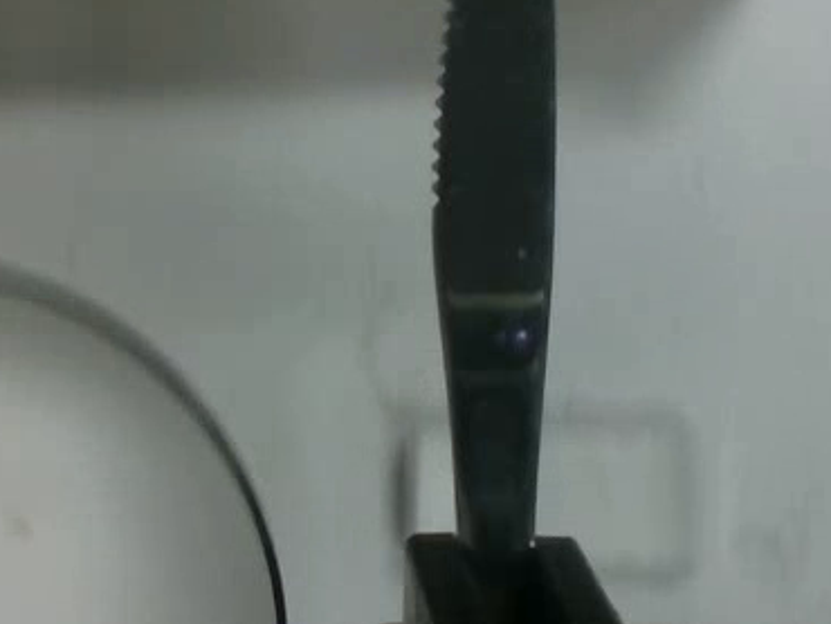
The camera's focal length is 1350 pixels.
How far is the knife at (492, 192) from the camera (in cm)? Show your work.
True span ≈ 1.4 cm
Endpoints: (436, 192), (553, 194)
Span in the image = √((553 − 436)² + (194 − 192)²) = 117 px
Distance = focal length × true span ÷ span in the image = 1350 × 1.4 ÷ 117 = 16.2 cm
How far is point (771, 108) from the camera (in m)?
0.341
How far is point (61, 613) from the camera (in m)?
0.332
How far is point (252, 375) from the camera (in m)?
0.339
